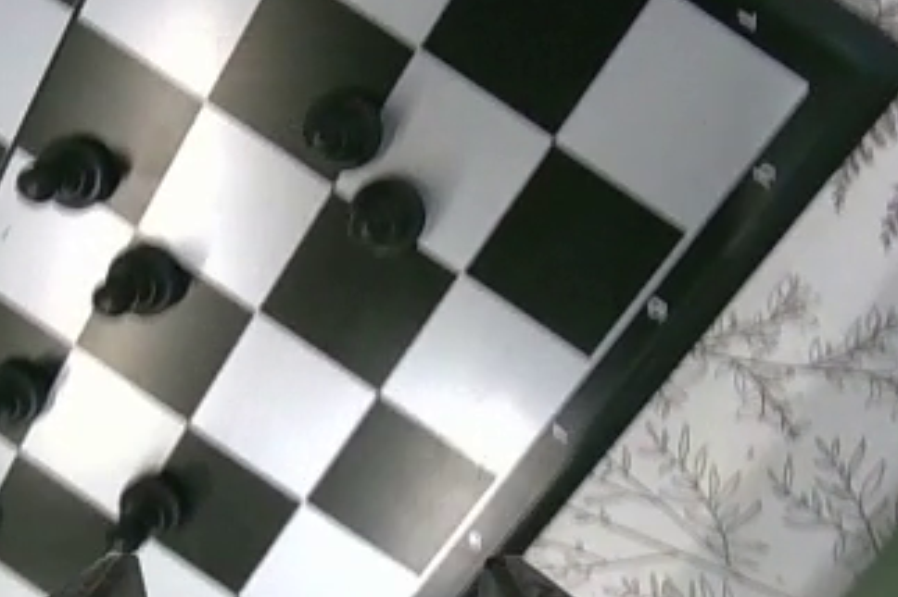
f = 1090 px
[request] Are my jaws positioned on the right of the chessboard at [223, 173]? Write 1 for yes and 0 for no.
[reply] 1
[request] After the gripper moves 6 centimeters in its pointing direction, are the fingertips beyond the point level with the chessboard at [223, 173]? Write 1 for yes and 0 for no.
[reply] 0
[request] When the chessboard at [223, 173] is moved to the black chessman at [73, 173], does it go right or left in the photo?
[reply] Left
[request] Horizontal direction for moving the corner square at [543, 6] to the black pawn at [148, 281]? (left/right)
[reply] Left
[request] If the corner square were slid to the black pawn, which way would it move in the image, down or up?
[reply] Down
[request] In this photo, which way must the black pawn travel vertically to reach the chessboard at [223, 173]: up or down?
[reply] Up
